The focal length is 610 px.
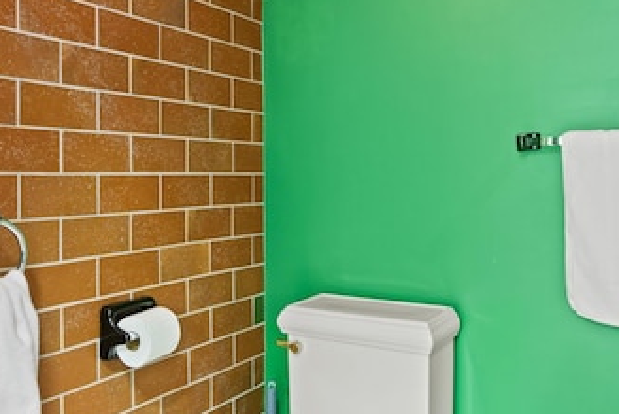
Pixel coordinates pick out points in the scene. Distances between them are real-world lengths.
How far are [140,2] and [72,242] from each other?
68 cm

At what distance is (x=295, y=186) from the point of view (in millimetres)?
2113

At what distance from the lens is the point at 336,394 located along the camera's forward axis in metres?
1.81

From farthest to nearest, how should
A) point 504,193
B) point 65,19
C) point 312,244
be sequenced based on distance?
point 312,244
point 504,193
point 65,19

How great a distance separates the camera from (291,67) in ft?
6.87

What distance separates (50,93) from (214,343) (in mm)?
930

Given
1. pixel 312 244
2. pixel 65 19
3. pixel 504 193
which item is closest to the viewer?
pixel 65 19

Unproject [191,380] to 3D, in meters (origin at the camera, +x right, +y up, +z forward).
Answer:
(-0.36, -0.52, 1.89)

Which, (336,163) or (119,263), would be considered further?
(336,163)

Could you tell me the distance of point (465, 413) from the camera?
1827mm

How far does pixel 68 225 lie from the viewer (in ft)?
4.92

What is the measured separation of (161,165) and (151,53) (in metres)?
0.31

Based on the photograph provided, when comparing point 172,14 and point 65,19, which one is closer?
point 65,19

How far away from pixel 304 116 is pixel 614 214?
1.01m

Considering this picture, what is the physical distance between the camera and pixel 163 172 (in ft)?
5.79

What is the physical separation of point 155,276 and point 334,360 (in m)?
0.57

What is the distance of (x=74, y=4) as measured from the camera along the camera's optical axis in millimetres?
1496

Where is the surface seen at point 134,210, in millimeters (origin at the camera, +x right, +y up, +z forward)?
(-475, -8, 1677)

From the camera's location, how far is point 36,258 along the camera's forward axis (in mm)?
1434

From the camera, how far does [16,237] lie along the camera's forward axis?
1378 millimetres

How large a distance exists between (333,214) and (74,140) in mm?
860

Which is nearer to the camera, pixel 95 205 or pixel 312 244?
pixel 95 205

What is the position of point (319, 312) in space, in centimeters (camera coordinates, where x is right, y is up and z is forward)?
(3, -31, 181)
